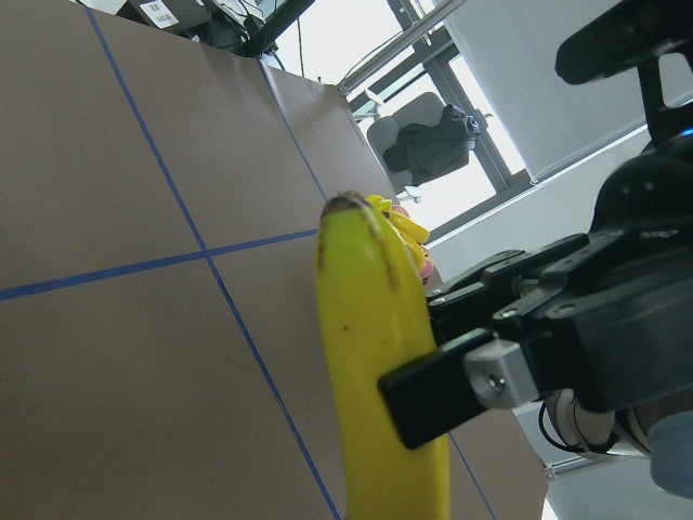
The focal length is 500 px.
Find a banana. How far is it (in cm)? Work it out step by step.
Position in the image: (369, 289)
Opposite edges: (328, 367), (427, 352)
Apparent size = √((427 - 328)² + (367 - 352)²) = 100 px
Physical size ≈ 3.1 cm
Distance = focal length · physical size / apparent size = 500 · 3.1 / 100 = 15.5 cm
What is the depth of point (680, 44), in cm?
21.4
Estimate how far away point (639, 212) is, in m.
0.19
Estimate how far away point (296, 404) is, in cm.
68.5
